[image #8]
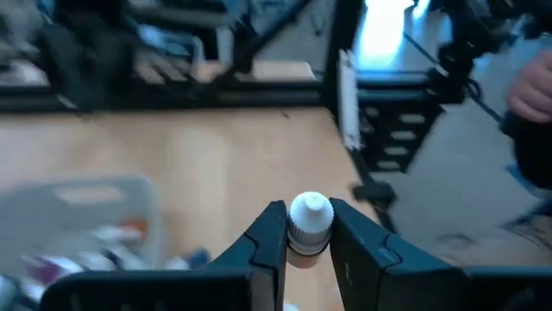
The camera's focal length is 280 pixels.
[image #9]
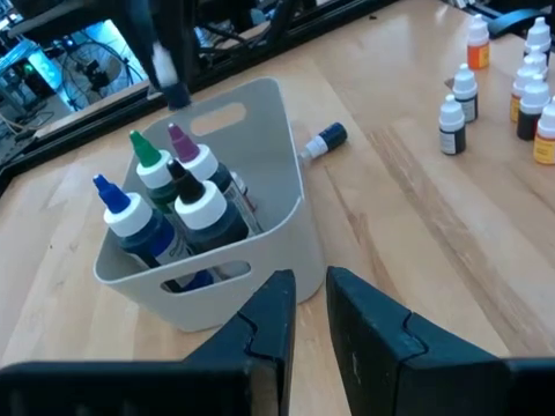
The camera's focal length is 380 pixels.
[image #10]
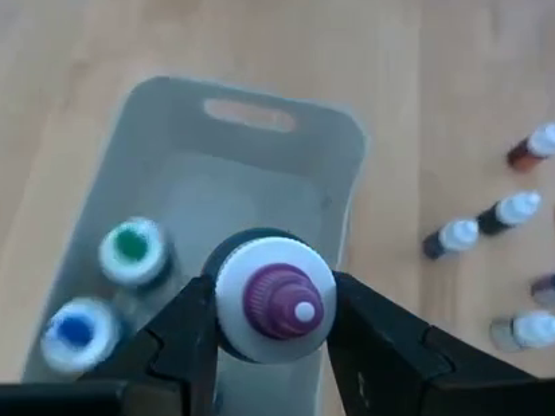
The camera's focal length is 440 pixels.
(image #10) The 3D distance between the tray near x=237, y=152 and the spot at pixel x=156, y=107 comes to 7 centimetres.
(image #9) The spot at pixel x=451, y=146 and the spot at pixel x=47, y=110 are 413 centimetres apart.
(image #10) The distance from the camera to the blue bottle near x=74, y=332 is 17 centimetres.
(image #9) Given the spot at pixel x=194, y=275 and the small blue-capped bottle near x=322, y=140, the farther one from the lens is the small blue-capped bottle near x=322, y=140.
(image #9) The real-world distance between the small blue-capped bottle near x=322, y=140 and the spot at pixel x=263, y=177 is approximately 7 centimetres.
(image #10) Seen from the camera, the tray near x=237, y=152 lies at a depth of 30 centimetres.
